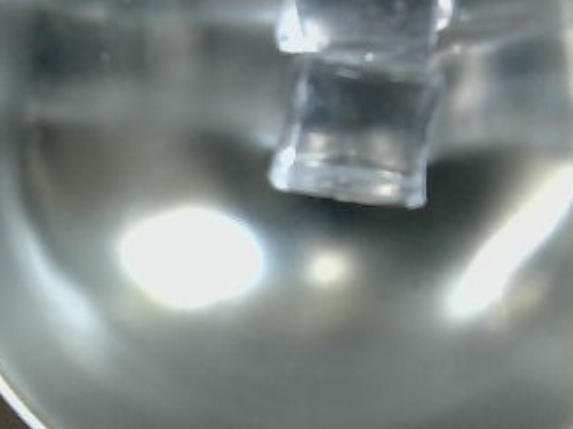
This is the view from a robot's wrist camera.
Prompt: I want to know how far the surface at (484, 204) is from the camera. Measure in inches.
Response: 4.5

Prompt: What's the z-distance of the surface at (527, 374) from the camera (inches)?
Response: 4.2

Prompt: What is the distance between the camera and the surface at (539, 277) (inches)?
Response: 4.4

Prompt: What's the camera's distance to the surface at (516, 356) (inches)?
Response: 4.2

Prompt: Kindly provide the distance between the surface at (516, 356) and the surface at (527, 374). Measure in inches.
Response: 0.1

